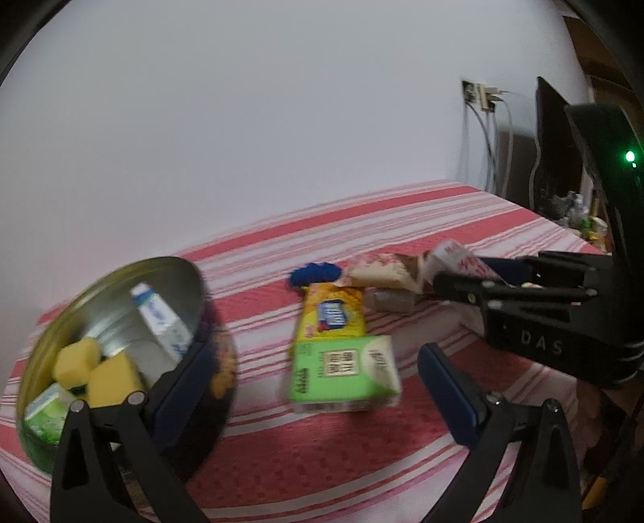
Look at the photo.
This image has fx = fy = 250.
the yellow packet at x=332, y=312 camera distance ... 195 millimetres
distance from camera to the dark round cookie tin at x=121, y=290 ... 216 millimetres
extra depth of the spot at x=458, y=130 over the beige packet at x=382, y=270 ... 283 millimetres
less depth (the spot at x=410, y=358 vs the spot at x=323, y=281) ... the spot at x=410, y=358
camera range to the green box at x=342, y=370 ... 144 millimetres
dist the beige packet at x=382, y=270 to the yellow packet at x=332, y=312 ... 53 millimetres
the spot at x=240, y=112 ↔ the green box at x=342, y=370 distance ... 378 millimetres
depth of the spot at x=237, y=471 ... 110 millimetres
